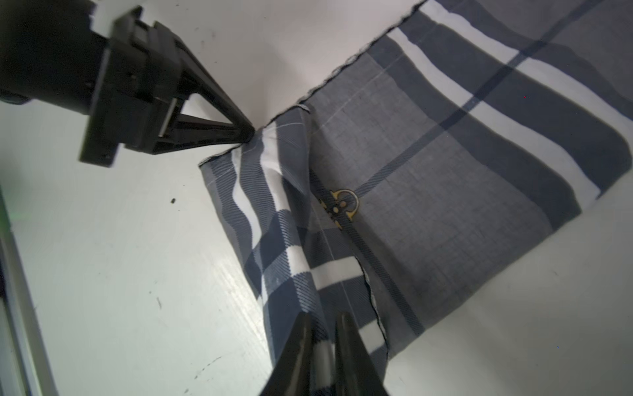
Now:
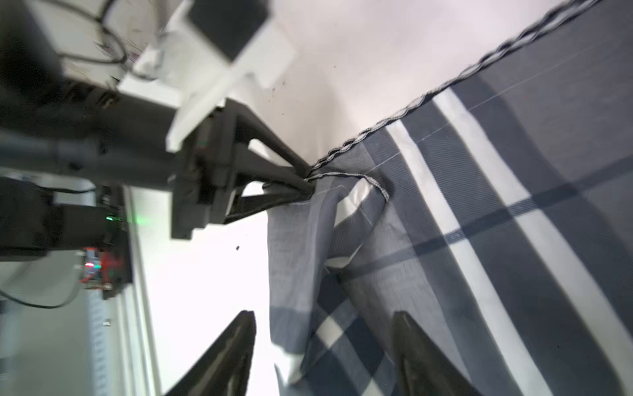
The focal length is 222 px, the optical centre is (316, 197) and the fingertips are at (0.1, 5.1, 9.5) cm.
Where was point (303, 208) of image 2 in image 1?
[251, 143]
